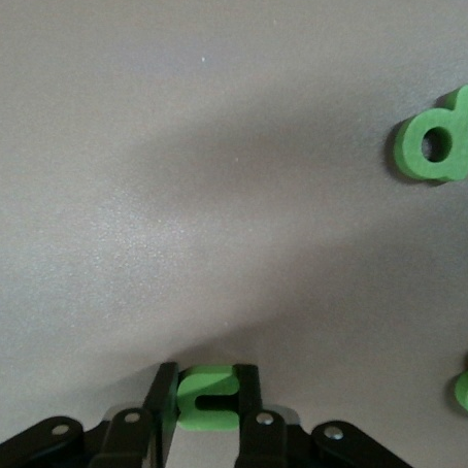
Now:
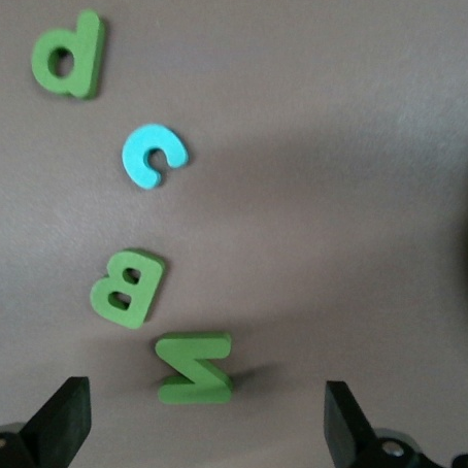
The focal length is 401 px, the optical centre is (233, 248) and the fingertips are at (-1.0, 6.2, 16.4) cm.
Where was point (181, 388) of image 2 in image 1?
out of view
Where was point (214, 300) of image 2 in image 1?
out of view
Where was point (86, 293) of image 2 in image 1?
[446, 391]
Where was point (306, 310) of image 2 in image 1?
out of view
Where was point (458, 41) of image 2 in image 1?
out of view
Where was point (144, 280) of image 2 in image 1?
out of view
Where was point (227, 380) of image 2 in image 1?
out of view
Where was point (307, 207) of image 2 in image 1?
out of view
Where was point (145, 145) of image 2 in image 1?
out of view
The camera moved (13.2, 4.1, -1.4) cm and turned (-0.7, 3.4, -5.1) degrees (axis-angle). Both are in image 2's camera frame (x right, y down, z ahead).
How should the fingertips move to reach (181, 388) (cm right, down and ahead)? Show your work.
Match in image 1: out of view, so can't triangulate
Depth by eye ≈ 17.2 cm
Right of the camera = (x − centre x) × depth / focal length = (181 − 233) × 17.2 / 401 = -2.2 cm
Down from the camera = (y − centre y) × depth / focal length = (388 − 248) × 17.2 / 401 = 6.0 cm
From the fingertips = (right, down, depth) − fingertips = (-2.2, 6.0, 17.2) − (-1.0, 6.2, 16.4) = (-1.2, -0.2, 0.8) cm
Would closing now pinch that exact spot? maybe
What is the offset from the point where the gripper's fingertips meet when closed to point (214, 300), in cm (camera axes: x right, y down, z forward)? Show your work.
Match in image 1: out of view, so can't triangulate
Depth by eye ≈ 17.4 cm
Right of the camera = (x − centre x) × depth / focal length = (214 − 233) × 17.4 / 401 = -0.8 cm
Down from the camera = (y − centre y) × depth / focal length = (300 − 248) × 17.4 / 401 = 2.3 cm
From the fingertips = (right, down, depth) − fingertips = (-0.8, 2.3, 17.4) − (-1.0, 6.2, 16.4) = (0.2, -3.9, 1.0) cm
Would closing now pinch that exact spot? no
